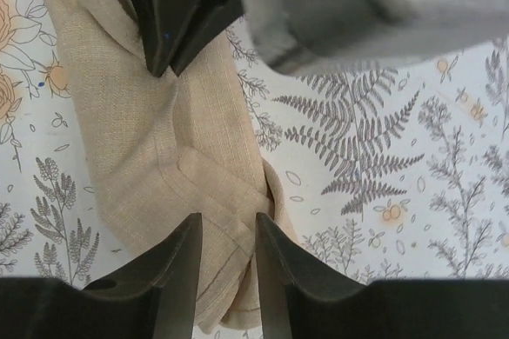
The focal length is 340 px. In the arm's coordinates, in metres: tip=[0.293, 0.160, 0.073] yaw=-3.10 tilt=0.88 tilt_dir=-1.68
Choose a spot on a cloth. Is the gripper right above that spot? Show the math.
Cloth: at (171, 145)
Where the gripper would land: (214, 210)
Error right in the picture ≈ -0.025 m
Error up in the picture ≈ 0.036 m
Picture right, in the arm's axes = (cos(yaw), sin(yaw)) = (cos(-3.10), sin(-3.10)) = (-0.999, -0.042)
Picture up, in the arm's axes = (-sin(yaw), cos(yaw)) = (0.042, -0.999)
Move = error right * picture right + error up * picture up = -0.025 * (-0.999, -0.042) + 0.036 * (0.042, -0.999) = (0.026, -0.035) m
Target = tip + move = (0.293, 0.160) + (0.026, -0.035) = (0.319, 0.125) m
Distance to move = sqrt(0.026^2 + (-0.035)^2) = 0.044 m
Lined up (within 0.02 m)? 0.044 >= 0.02, so no
